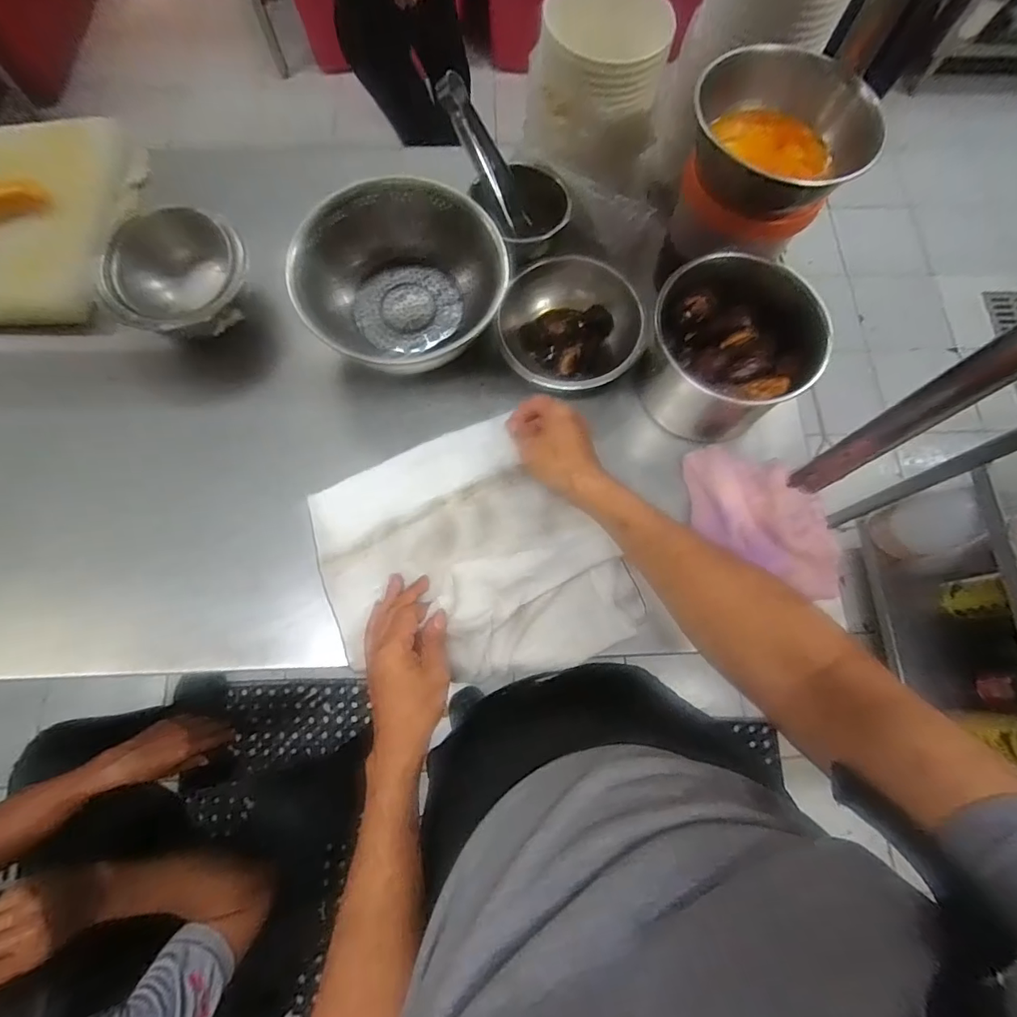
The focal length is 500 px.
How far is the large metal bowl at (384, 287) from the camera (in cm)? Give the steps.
Edge pixels: (284, 275), (508, 275)
Real size: about 25.2 cm
Size in pixels = 508 - 284 = 224 px
Depth = focal length * real size / size in pixels = 500 * 25.2 / 224 = 56.2 cm
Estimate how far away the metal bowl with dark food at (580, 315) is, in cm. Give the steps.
Edge pixels: (495, 324), (646, 324)
Real size: about 17.5 cm
Size in pixels = 646 - 495 = 151 px
Depth = focal length * real size / size in pixels = 500 * 17.5 / 151 = 57.9 cm
